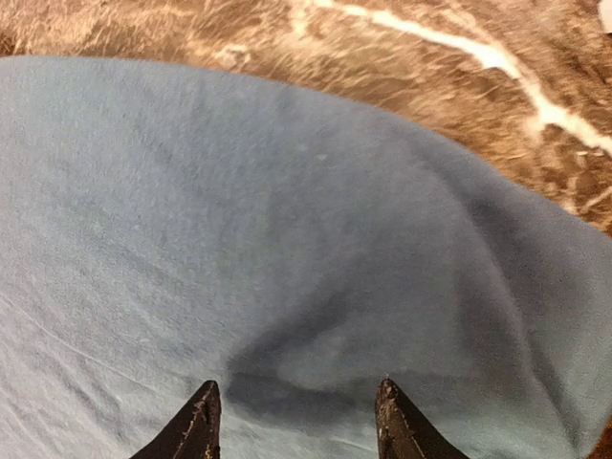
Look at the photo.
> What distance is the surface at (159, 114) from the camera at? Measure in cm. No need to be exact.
~10 cm
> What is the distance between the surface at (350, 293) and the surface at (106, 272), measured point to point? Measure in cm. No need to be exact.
~9 cm
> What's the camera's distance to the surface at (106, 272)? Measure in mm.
~108 mm
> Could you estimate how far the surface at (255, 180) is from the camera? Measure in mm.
~101 mm
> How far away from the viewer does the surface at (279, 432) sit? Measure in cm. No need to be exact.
~10 cm
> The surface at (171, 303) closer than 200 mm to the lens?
Yes
